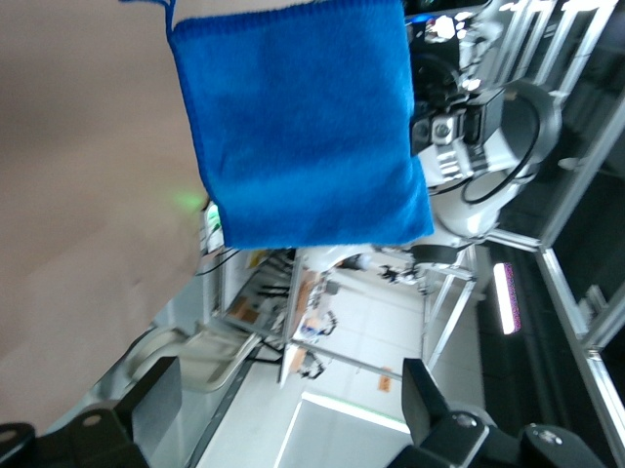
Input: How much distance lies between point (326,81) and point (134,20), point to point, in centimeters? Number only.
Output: 58.9
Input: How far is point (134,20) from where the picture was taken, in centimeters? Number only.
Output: 63.2
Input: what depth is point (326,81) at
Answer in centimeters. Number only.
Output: 21.6
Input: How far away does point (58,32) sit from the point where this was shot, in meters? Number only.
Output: 0.511
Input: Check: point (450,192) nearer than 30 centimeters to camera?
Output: no
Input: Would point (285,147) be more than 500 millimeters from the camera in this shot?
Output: no
